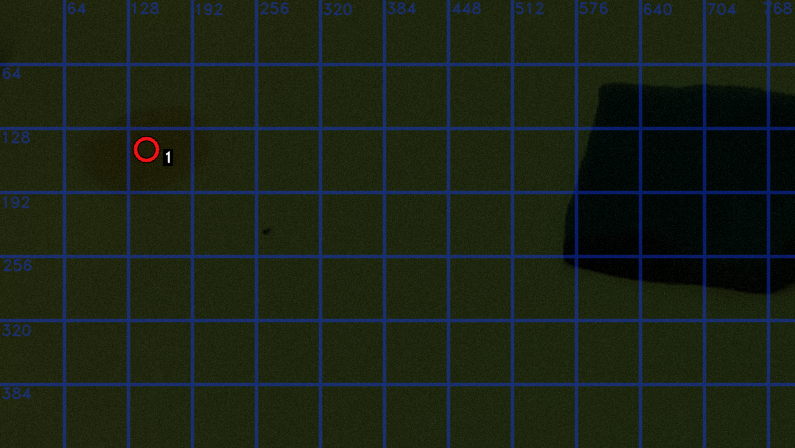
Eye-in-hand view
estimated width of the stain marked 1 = 58 millimetres.
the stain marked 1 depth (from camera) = 624 millimetres.
